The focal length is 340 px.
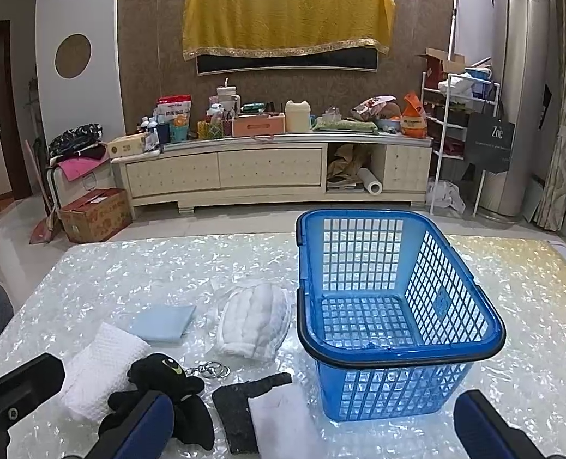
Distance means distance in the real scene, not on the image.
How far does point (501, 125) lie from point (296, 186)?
3.878ft

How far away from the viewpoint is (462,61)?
1.67 metres

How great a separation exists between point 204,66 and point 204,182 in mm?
713

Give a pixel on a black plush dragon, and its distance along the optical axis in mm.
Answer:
(154, 373), 306 mm

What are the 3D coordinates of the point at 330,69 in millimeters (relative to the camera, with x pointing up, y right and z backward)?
(956, 250, -1804)

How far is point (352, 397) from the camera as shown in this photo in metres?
0.26

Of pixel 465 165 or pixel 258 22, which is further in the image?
pixel 465 165

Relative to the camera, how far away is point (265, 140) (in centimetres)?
166.6

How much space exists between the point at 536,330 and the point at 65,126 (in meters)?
2.63

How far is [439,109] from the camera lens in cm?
161.3

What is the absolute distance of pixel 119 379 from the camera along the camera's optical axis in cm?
32.4

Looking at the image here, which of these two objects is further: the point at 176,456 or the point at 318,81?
the point at 318,81

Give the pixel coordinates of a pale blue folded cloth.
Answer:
[163, 323]

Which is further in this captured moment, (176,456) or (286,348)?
(286,348)

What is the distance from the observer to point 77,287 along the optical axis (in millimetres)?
543

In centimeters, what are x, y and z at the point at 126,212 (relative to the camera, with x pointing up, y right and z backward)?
(13.4, -90.5, -179.2)

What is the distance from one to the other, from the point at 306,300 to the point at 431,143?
1676mm

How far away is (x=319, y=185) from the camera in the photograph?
5.921 feet

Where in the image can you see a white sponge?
[288,429]

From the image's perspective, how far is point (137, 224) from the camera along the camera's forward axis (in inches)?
70.61

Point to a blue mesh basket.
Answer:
[313,252]

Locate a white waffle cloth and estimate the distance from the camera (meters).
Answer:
(100,375), 0.321 meters
